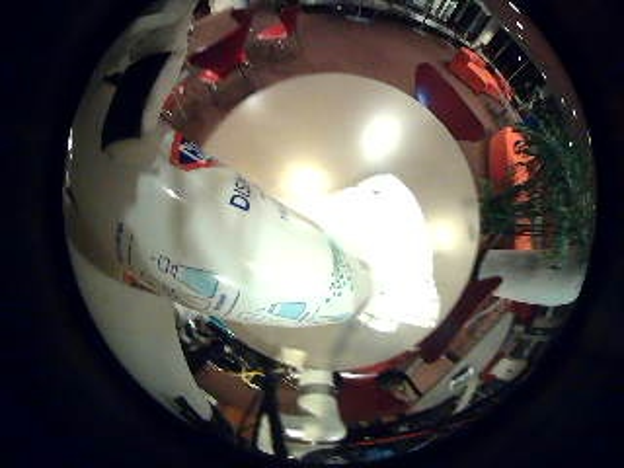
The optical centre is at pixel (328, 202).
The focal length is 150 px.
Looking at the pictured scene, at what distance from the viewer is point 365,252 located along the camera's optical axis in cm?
30.0

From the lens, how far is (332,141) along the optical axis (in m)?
0.370

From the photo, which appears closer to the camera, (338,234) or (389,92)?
(338,234)

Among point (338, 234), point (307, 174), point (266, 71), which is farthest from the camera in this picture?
point (266, 71)

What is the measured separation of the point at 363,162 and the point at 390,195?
0.110 m

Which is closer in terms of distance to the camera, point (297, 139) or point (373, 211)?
point (373, 211)

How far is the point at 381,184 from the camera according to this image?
319 millimetres

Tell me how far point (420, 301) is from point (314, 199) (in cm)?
37.7

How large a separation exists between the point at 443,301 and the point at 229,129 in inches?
31.88

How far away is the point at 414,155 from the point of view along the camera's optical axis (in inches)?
15.28

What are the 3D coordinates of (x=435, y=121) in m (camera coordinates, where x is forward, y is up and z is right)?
(0.433, 0.268, 0.388)

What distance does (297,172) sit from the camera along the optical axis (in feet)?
1.133

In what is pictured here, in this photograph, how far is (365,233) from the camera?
306mm

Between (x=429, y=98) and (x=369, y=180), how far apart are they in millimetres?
739

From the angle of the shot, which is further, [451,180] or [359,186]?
[451,180]

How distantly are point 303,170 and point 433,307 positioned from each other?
0.505 metres

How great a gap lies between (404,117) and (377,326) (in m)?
0.581

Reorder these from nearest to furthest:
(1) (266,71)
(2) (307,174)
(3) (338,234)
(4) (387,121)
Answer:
(3) (338,234)
(2) (307,174)
(4) (387,121)
(1) (266,71)

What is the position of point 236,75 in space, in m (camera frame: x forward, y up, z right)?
(1.447, 1.675, -1.308)

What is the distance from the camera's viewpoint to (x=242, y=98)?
136.2 cm

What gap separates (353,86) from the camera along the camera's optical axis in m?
0.419

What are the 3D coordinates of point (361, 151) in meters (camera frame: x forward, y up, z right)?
(0.373, 0.114, 0.082)

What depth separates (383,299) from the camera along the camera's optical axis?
0.899 ft
